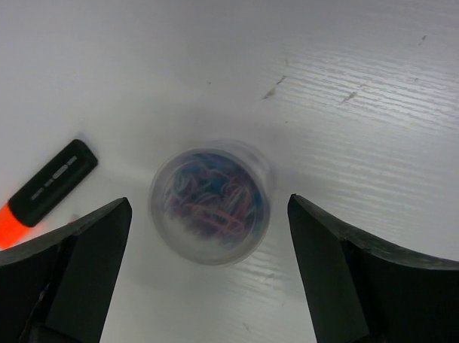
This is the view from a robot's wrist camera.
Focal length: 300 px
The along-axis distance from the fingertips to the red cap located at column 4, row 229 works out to 2.1 cm.
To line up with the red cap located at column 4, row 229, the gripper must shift left.
